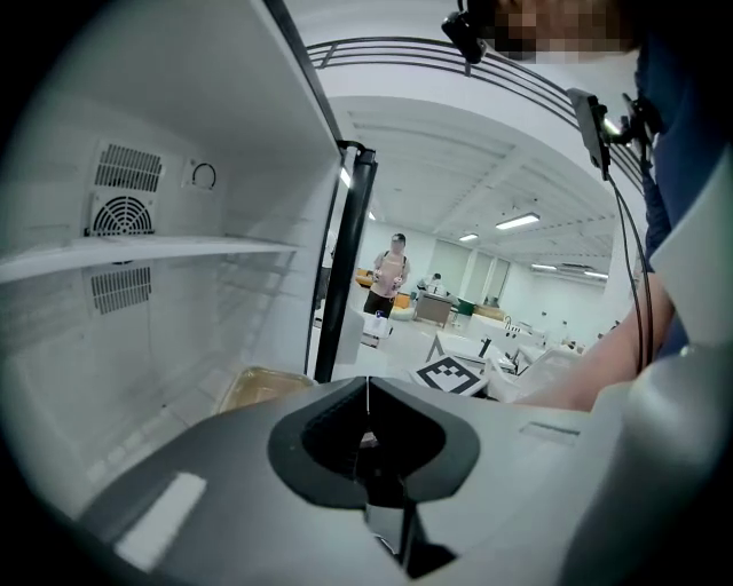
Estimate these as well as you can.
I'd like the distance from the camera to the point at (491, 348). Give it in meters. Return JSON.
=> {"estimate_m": 1.54}
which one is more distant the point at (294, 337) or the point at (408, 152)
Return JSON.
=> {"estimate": "point at (408, 152)"}
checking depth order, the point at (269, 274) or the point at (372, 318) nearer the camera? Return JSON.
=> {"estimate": "point at (269, 274)"}
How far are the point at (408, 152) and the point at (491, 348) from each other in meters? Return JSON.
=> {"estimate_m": 2.72}
